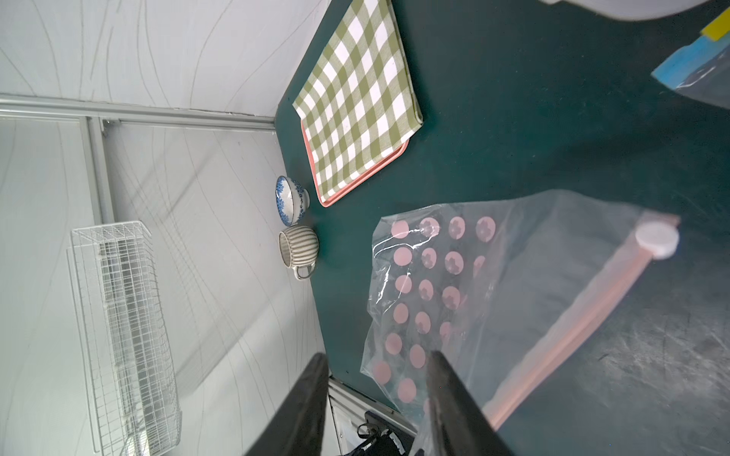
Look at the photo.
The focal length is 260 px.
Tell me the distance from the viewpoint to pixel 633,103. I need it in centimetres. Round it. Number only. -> 19
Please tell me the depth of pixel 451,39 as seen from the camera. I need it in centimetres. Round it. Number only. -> 30
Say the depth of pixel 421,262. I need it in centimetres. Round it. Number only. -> 37
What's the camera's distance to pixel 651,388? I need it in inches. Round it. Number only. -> 8
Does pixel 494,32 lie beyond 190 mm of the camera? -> Yes
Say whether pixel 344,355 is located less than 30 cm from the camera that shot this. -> No
